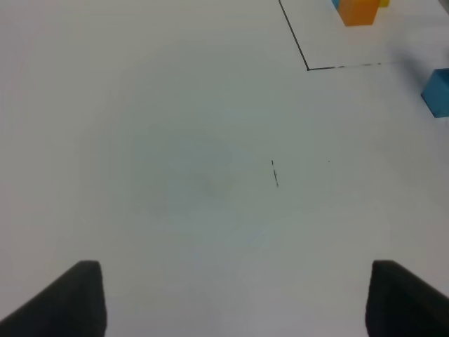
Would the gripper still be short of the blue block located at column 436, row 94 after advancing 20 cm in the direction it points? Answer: Yes
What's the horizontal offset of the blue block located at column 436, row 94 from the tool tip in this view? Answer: 0.234 m right
